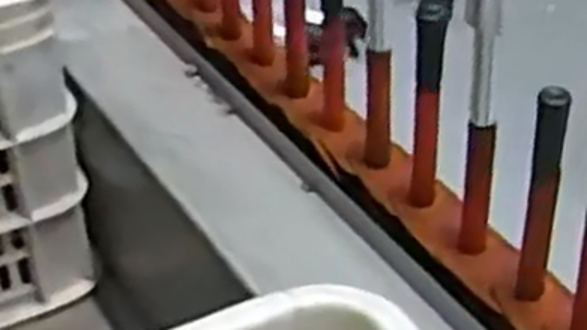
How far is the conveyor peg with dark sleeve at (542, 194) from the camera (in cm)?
60.5
